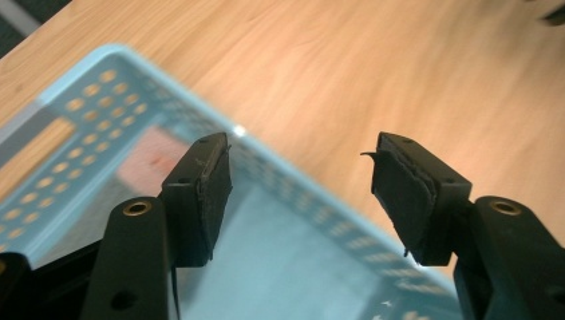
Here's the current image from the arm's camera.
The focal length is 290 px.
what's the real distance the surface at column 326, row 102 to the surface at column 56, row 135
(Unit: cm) 25.2 centimetres.
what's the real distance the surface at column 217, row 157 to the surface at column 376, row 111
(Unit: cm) 21.8 centimetres.
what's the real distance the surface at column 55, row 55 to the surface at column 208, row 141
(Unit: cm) 31.1 centimetres.
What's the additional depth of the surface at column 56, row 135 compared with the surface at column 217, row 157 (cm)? 17.4 centimetres.
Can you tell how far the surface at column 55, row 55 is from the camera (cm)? 30.1 centimetres.
